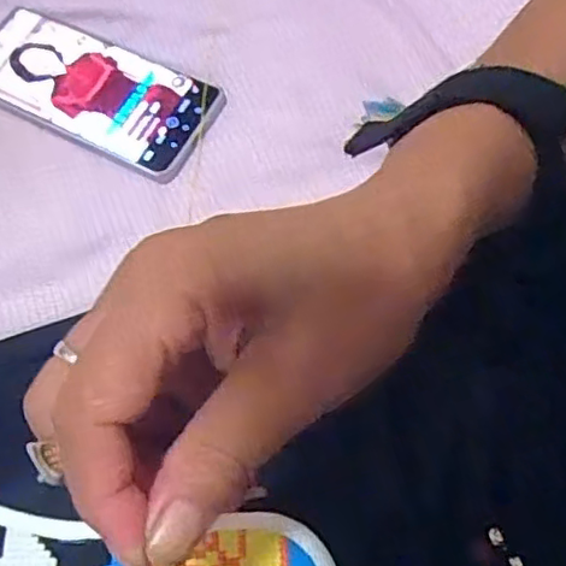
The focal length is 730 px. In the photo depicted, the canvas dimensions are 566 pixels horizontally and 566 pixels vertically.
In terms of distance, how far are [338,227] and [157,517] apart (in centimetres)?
8.4

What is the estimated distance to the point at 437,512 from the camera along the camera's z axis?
0.292 m

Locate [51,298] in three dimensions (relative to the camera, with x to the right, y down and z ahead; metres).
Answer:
(-0.128, 0.008, 0.393)

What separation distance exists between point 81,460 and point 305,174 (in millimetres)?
294

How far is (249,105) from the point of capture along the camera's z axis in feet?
1.513

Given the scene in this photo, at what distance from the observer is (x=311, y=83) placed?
1.544 ft

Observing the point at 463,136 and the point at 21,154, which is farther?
the point at 21,154

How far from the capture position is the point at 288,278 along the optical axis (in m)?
0.176

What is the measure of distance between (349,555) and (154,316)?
0.166m

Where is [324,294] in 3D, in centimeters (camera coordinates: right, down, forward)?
(1.0, 0.3, 17.8)

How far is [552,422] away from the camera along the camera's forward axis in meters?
0.287

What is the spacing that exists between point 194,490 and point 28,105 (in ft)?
1.139

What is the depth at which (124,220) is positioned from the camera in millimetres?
408

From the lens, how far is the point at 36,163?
434 mm

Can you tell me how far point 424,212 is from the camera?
0.663ft

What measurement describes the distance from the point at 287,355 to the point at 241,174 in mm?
270

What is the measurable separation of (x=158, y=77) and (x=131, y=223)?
11.0 centimetres

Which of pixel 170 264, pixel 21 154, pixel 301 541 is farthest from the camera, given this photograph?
pixel 21 154

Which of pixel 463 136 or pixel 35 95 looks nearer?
pixel 463 136

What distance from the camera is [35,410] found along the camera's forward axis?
190 mm

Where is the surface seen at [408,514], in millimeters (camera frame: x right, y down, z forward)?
(48, 89, 292)

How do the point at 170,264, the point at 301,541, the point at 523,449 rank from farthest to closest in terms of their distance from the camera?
the point at 523,449 > the point at 301,541 > the point at 170,264

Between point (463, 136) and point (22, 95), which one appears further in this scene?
point (22, 95)
